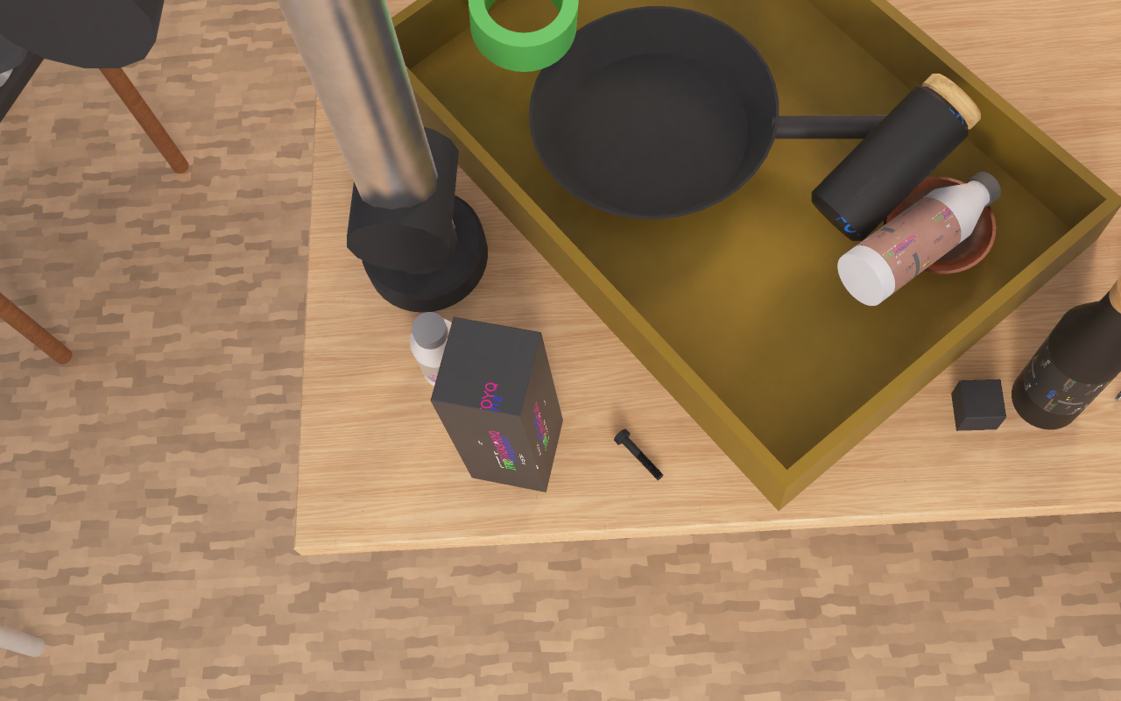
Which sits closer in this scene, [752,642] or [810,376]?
[810,376]

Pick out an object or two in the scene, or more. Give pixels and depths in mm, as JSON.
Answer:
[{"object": "box", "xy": [499, 403], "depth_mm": 900}, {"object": "jar", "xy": [896, 157], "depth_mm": 1057}]

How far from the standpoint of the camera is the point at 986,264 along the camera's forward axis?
113.1cm

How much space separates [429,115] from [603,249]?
21.4 centimetres

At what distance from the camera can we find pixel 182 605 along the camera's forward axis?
5.950 feet

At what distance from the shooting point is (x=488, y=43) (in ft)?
3.833

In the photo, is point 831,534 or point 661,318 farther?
point 831,534

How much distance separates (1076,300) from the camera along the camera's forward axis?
1.114 m

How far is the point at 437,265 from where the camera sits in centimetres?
108.5

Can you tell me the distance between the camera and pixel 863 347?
3.644ft

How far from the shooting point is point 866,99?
3.963 ft

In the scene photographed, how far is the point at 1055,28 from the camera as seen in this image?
122.4cm

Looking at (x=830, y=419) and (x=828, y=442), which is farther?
(x=830, y=419)

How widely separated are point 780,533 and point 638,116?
0.792m

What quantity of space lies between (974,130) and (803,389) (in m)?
0.308

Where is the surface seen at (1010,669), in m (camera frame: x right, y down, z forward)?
(0.621, 0.441, 1.684)

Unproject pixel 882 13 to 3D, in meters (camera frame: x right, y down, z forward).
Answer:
(0.307, -0.321, 1.163)

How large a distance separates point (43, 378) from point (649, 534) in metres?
1.281
